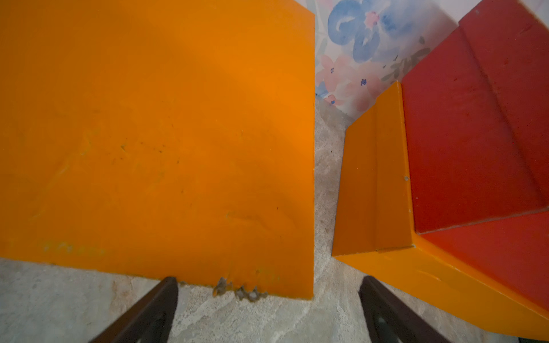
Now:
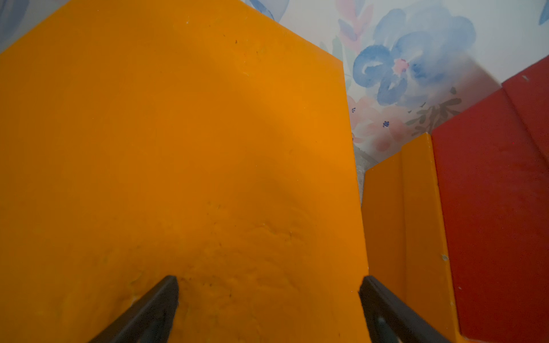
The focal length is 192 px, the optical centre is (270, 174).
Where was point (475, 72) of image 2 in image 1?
[439, 18]
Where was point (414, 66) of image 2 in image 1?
[384, 18]
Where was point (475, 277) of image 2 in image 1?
[428, 185]
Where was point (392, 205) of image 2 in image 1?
[367, 150]
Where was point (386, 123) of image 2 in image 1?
[363, 81]
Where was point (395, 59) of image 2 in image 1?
[366, 12]
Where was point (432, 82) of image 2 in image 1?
[402, 33]
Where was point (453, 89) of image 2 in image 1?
[421, 39]
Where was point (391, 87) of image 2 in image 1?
[365, 42]
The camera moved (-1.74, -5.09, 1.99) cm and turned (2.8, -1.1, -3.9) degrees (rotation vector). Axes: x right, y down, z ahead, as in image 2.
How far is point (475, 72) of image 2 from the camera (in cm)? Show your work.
In image 1: (439, 18)
Lens distortion: small, but non-square pixels can throw off triangulation
Estimated depth ~ 27.5 cm
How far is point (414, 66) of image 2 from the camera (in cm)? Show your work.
In image 1: (384, 18)
Lens distortion: small, but non-square pixels can throw off triangulation
Estimated depth ~ 29.4 cm
